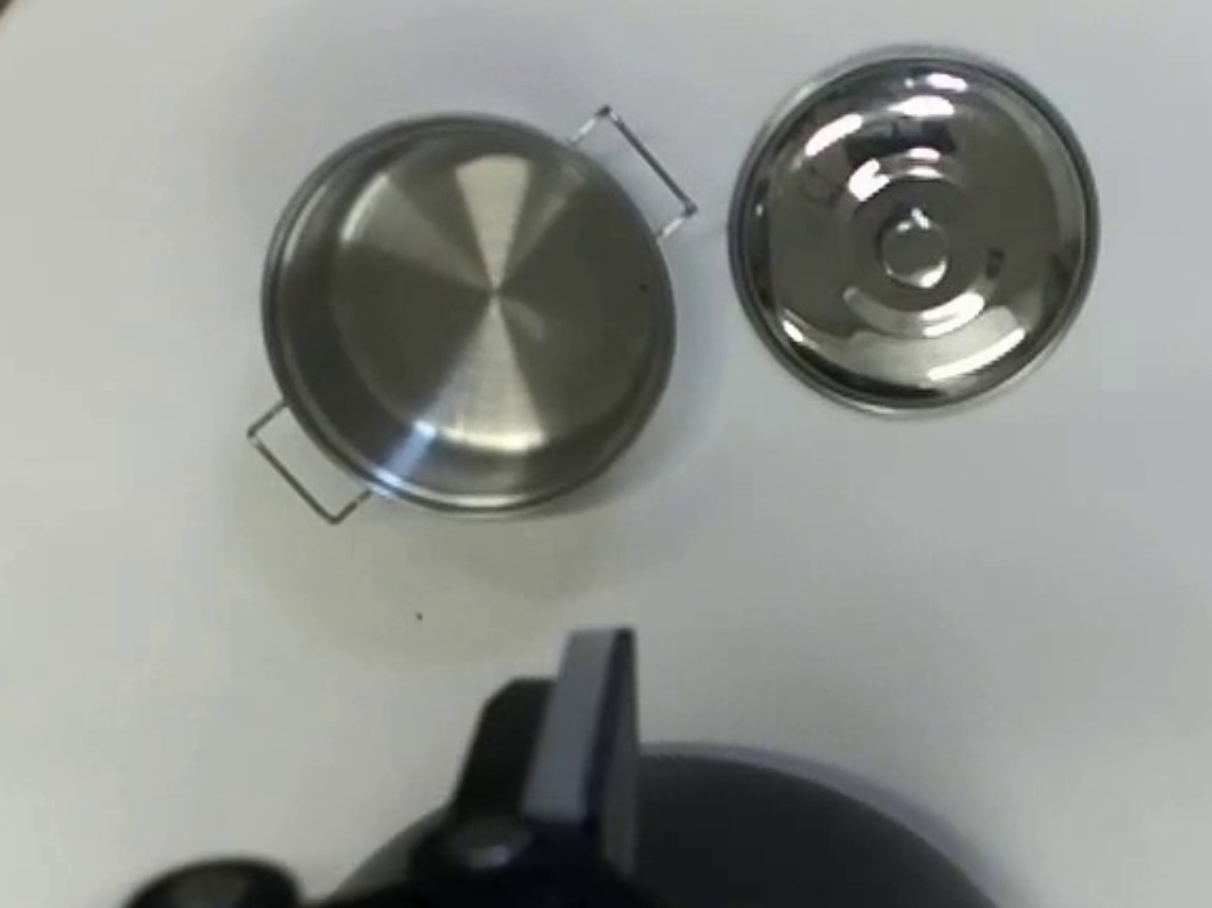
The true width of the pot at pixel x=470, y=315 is 108 mm.
